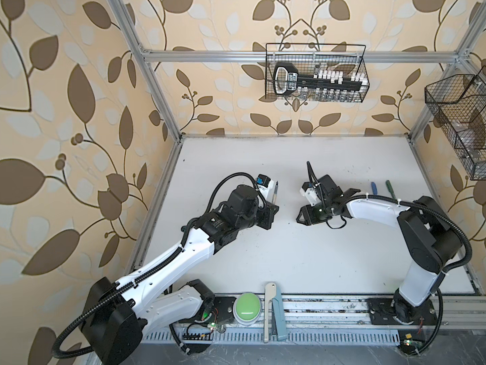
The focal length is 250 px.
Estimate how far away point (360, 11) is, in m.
0.829
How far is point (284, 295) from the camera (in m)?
0.782
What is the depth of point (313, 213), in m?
0.830
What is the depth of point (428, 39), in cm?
90.0
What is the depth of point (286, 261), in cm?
85.2
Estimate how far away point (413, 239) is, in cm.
48.6
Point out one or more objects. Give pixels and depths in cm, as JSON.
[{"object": "black socket holder tool", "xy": [286, 80], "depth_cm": 85.3}, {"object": "aluminium front rail", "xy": [312, 312], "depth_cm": 75.8}, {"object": "green push button", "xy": [247, 306], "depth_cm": 73.9}, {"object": "beige blue handled tool", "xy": [270, 288], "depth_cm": 76.1}]
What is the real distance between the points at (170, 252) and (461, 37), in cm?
113.7
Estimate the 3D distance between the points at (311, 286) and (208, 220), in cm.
43.7
